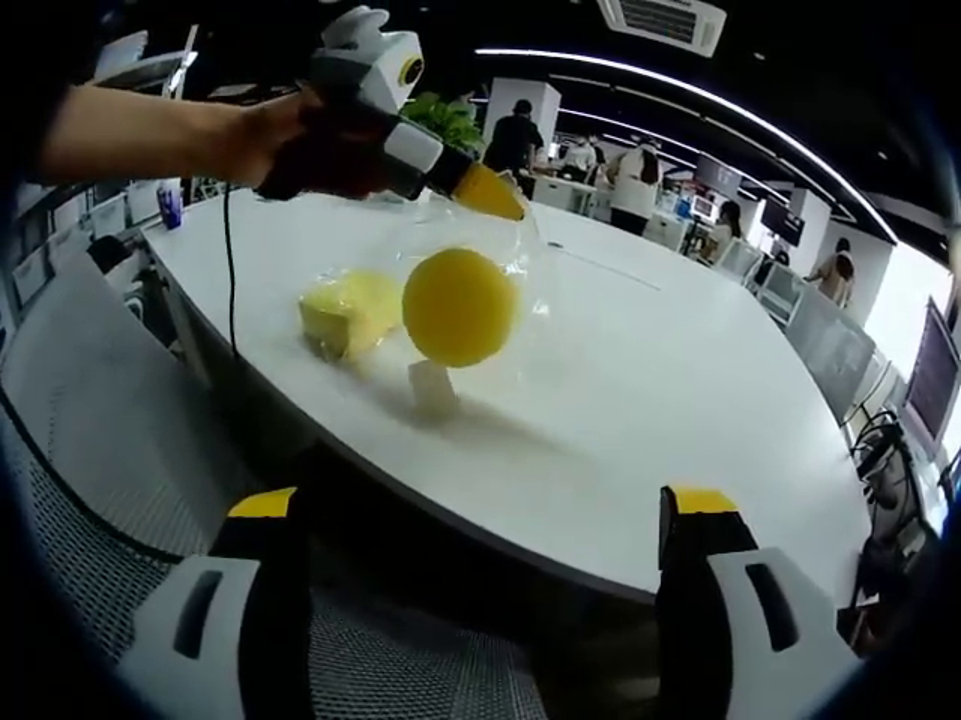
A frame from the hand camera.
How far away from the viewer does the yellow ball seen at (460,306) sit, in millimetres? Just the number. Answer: 203
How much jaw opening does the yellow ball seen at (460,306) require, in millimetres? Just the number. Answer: 79
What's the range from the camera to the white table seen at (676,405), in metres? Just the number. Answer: 0.279
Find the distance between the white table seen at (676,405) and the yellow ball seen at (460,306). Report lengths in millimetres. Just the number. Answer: 241
